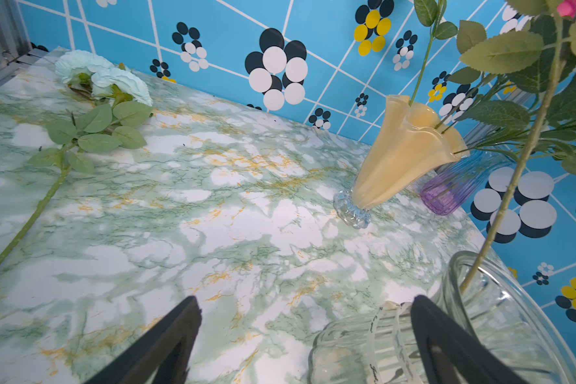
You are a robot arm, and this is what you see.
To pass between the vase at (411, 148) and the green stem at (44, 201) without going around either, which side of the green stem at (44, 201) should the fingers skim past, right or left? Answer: right
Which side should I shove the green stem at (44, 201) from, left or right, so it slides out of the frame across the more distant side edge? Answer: left
